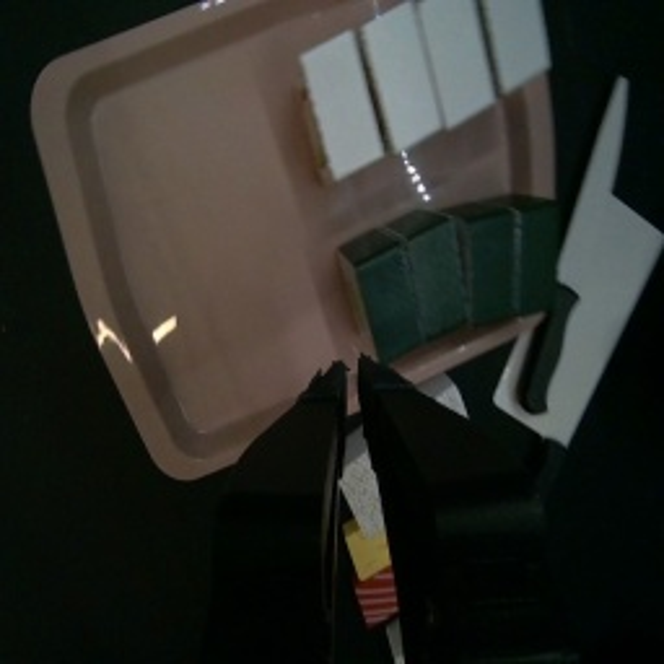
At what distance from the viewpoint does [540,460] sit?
0.981ft

